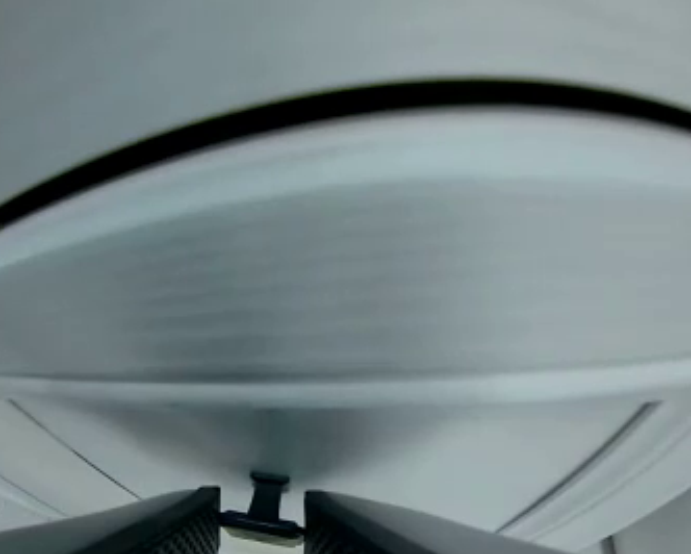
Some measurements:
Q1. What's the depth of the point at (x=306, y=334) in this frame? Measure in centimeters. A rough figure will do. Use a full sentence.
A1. Relative to the camera, the point at (x=306, y=334) sits at a depth of 6 cm.

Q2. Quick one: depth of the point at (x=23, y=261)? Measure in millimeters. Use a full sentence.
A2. From where the picture was taken, the point at (x=23, y=261) is about 49 mm away.

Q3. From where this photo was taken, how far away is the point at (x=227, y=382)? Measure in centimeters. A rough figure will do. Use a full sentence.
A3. Measured from the camera, the point at (x=227, y=382) is 7 cm away.

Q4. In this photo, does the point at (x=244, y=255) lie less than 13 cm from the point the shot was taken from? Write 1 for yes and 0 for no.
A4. 1

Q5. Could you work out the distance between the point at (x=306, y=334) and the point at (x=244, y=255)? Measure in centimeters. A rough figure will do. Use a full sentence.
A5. The distance of the point at (x=306, y=334) from the point at (x=244, y=255) is about 2 cm.

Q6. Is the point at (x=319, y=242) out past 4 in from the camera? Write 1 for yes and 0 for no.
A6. 0

